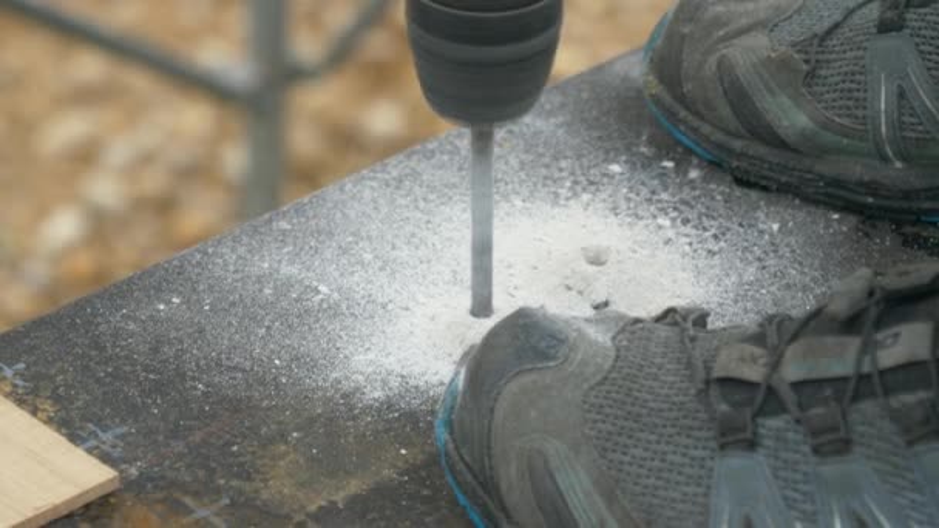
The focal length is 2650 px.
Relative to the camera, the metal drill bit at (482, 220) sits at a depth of 31 in.
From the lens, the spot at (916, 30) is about 32 in away.
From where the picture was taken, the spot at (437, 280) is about 32 in away.
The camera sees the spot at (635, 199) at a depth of 34 in.
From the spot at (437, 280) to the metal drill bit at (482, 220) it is 2 in.
